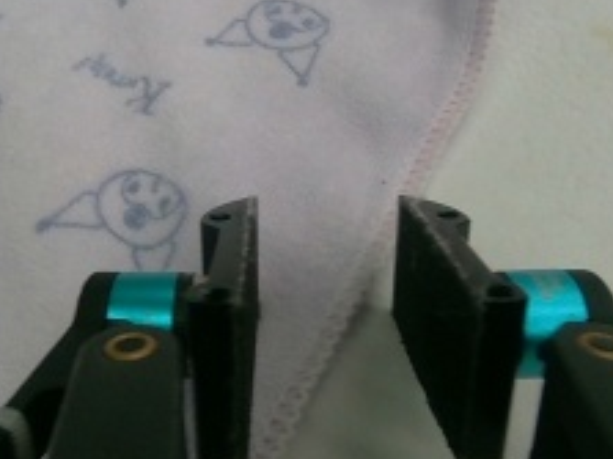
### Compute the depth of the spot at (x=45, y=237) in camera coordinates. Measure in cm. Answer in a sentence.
The estimated depth of the spot at (x=45, y=237) from the camera is 11.4 cm.

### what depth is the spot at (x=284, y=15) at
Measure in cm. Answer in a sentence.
Seen from the camera, the spot at (x=284, y=15) lies at a depth of 15.0 cm.

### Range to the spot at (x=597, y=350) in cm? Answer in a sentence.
From where the picture was taken, the spot at (x=597, y=350) is about 7.1 cm away.

